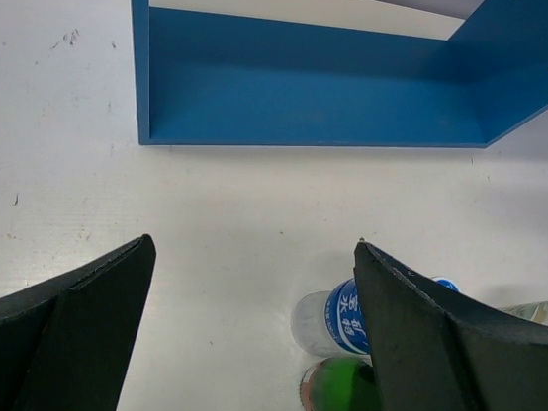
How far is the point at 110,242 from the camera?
390 millimetres

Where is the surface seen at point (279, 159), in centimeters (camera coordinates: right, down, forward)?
(0.7, -5.7, 48.1)

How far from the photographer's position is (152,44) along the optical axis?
471 mm

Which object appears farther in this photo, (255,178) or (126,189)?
(255,178)

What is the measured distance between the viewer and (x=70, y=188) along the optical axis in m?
0.397

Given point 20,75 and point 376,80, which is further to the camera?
point 376,80

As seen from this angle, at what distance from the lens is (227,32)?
20.13 inches

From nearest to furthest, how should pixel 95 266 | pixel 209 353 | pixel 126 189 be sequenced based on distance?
pixel 95 266 < pixel 209 353 < pixel 126 189

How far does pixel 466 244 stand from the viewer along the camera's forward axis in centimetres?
52.0

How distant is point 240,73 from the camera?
49.5 cm

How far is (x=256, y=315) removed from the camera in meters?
0.408

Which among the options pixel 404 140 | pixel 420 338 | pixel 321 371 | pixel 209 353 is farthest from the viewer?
pixel 404 140

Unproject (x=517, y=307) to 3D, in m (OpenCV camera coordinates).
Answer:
(0.261, 0.110, 0.415)

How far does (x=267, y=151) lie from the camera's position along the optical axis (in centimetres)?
48.0

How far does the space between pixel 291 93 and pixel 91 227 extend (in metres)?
0.294

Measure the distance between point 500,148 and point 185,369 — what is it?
554mm

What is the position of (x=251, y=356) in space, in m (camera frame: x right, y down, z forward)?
(-0.023, 0.153, 0.393)

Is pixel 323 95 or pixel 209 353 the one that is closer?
pixel 209 353

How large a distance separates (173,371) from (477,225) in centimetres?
43.4

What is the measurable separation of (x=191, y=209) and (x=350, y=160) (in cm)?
22.0

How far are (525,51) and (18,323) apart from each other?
635 mm

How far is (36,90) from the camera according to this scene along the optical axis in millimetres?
421

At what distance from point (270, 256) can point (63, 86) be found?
0.996 feet
